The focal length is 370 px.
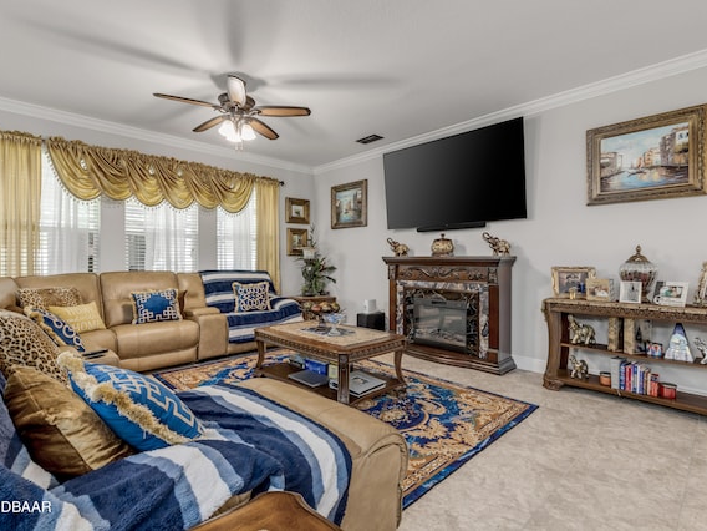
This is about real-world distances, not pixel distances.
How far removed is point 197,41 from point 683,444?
13.4 feet

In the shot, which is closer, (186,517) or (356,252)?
(186,517)

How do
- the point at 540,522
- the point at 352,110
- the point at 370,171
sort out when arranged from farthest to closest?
the point at 370,171, the point at 352,110, the point at 540,522

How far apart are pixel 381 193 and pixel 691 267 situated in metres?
3.36

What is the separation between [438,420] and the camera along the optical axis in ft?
8.43

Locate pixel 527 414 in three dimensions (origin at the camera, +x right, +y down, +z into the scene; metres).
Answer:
(1.25, 1.07, 2.70)

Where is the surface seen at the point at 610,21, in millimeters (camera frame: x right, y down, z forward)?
(1683, -1595, 2472)

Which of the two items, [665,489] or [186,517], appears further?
[665,489]

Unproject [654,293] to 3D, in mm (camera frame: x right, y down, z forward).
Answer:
(2413, 226, 3032)

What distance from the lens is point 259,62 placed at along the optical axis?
293 cm

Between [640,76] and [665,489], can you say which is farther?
[640,76]

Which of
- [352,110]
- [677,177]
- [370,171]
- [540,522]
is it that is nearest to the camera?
[540,522]

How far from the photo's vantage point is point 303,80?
10.6 ft

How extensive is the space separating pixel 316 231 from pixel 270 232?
889 millimetres

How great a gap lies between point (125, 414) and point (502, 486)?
175cm

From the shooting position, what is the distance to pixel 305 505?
78cm

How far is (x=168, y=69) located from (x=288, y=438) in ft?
10.0

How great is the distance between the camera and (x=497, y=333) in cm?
373

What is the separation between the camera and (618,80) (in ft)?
10.6

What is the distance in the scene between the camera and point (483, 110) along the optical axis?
3.90 meters

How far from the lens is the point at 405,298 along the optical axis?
4.53m

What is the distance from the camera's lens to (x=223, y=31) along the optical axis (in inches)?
99.2

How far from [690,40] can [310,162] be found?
4.49m
